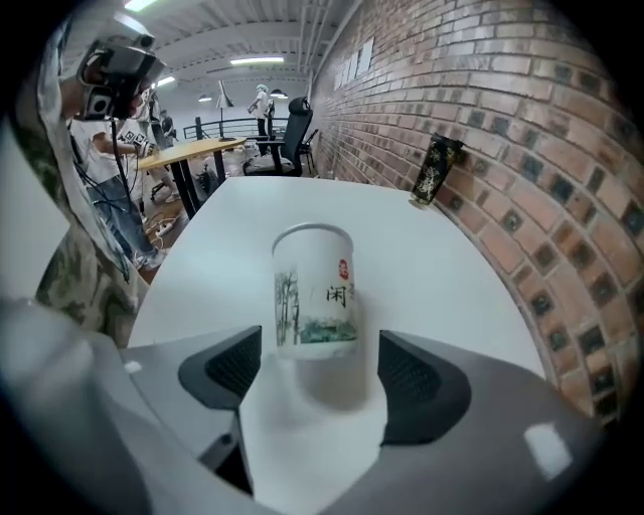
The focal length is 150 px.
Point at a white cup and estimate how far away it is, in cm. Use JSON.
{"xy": [313, 292], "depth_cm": 7.1}
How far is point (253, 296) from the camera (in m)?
0.144
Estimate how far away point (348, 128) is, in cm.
107.2
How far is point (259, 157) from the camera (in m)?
1.301
